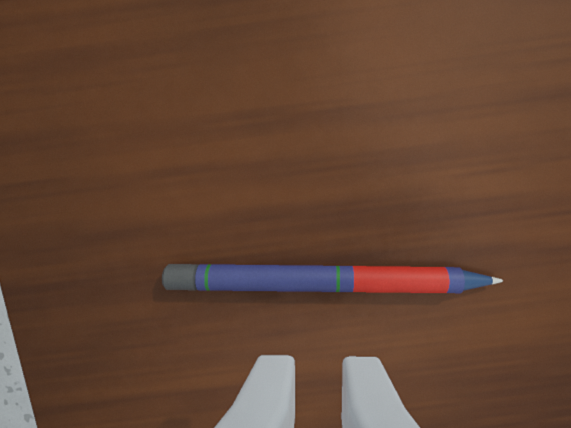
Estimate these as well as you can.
| three-part TCP move to the pen | Right by 0.1 centimeters, up by 1.5 centimeters, forward by 4.1 centimeters. |
| gripper approach distance the point at (363, 130) | 5.1 centimeters. |
| axial distance tip to the point at (413, 69) | 5.1 centimeters. |
